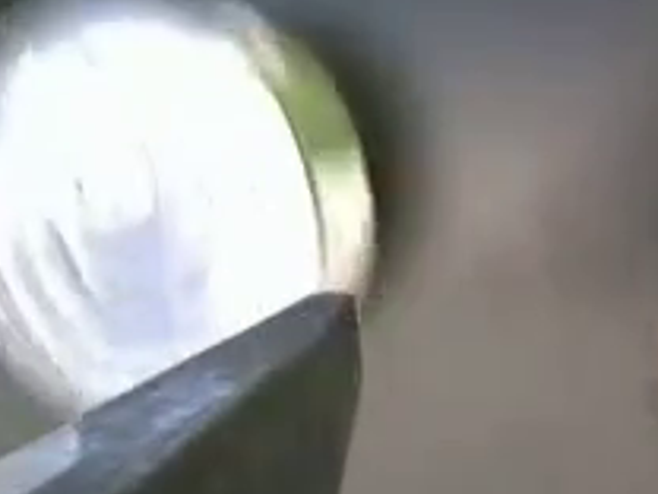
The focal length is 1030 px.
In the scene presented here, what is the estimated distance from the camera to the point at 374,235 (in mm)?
254

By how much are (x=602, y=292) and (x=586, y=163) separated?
0.030m

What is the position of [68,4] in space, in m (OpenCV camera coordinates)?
(-0.064, -0.062, 0.282)

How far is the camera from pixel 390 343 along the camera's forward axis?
257mm

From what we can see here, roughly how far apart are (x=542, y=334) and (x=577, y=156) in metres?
0.043

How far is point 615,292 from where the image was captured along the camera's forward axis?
229 mm

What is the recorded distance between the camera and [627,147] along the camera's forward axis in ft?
0.726

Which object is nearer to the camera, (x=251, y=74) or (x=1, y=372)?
(x=251, y=74)

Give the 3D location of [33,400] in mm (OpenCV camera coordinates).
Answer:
(-76, 40, 310)

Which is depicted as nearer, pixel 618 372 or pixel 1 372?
pixel 618 372

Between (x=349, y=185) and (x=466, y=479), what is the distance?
0.081m

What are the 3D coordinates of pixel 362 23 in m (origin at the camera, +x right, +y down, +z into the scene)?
(0.008, -0.053, 0.245)

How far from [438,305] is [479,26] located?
0.067 m

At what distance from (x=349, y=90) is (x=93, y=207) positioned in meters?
0.062

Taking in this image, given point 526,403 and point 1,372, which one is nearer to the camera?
point 526,403

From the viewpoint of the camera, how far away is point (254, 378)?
8.7 cm

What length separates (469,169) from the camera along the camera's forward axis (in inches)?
9.43

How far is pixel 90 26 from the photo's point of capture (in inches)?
9.44

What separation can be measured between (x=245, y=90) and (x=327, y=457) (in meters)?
0.136

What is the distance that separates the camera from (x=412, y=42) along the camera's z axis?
24.1 centimetres

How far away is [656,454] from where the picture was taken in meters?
0.232
